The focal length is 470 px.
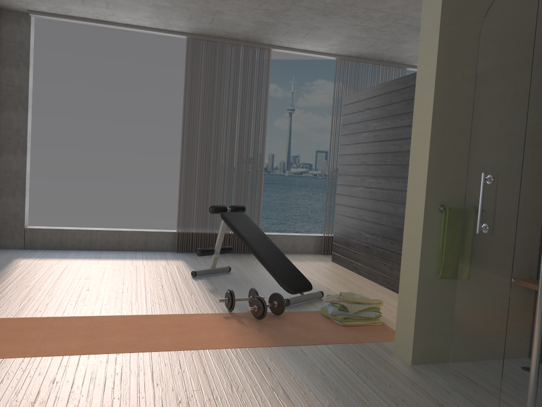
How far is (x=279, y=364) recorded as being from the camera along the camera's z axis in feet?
8.91

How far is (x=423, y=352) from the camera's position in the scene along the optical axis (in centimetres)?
285

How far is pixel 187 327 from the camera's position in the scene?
324cm

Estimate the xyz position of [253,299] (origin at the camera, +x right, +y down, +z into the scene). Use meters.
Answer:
(-0.13, 0.72, 3.51)

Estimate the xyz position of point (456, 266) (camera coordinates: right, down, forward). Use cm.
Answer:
(110, 38, 278)

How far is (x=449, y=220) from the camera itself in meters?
2.75

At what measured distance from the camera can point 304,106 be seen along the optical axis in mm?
35474

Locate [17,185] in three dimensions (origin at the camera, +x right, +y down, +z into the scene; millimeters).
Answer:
(-2999, -210, 5547)

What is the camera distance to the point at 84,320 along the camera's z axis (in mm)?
3236

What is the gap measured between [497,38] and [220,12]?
11.1ft

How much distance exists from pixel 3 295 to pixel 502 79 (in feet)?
12.4

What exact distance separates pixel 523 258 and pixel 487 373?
60cm

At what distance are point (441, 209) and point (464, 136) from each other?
458mm

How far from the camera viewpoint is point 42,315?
330 cm

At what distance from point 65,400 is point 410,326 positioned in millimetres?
1929

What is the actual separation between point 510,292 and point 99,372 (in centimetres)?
208

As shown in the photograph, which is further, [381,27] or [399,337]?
[381,27]

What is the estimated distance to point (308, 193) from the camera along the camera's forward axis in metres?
35.7

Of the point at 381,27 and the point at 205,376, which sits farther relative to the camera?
the point at 381,27

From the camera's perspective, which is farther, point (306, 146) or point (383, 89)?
point (306, 146)

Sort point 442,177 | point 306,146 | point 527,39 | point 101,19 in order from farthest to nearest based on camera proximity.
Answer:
point 306,146
point 101,19
point 442,177
point 527,39

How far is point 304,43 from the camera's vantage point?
594cm

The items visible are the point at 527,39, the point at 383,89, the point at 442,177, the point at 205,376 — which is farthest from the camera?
the point at 383,89
